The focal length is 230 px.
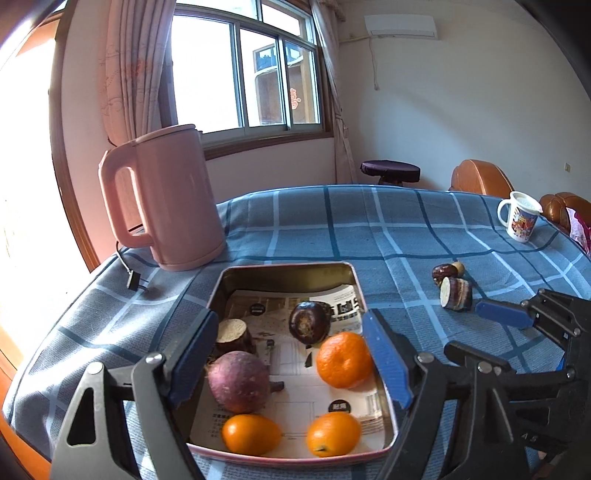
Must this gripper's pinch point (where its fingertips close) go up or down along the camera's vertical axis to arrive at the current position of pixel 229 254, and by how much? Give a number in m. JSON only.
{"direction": "up", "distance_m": 0.031}

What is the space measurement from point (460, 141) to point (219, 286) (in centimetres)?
267.7

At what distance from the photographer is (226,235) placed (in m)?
0.444

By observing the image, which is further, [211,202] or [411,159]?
[411,159]

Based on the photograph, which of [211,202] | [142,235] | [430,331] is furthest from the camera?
[211,202]

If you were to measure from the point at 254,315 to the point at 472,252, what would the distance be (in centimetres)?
38.6

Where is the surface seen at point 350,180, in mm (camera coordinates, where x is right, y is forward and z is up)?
(688, 2375, 809)

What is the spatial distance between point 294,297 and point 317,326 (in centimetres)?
7.6

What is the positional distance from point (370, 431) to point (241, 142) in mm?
1448

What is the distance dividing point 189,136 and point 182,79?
1063 millimetres

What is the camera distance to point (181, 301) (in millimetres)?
257

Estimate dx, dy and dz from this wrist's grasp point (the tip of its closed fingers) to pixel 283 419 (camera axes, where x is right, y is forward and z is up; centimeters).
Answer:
(-0.4, 1.4, -9.8)

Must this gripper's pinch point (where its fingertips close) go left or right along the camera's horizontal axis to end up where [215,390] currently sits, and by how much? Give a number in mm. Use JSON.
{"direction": "left", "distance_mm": 52}

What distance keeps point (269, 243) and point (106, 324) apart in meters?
0.299

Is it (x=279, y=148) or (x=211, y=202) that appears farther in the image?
(x=279, y=148)

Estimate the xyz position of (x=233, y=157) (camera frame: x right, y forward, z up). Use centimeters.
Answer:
(-33.2, 123.6, 56.5)

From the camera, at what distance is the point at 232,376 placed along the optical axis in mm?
135

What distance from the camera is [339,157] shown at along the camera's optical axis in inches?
89.62

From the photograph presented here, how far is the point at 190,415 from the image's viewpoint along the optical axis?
0.447 ft

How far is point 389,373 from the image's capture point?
81 mm

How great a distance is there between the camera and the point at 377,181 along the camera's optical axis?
87.58 inches

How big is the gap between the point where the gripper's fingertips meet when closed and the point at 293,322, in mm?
87

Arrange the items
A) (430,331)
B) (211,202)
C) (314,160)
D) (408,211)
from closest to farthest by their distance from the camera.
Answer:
(430,331), (211,202), (408,211), (314,160)

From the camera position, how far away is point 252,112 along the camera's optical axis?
4.549ft

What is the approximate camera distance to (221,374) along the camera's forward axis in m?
0.137

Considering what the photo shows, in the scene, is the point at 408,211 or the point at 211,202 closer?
the point at 211,202

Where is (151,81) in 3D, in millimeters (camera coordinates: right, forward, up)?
(-565, 595, 708)
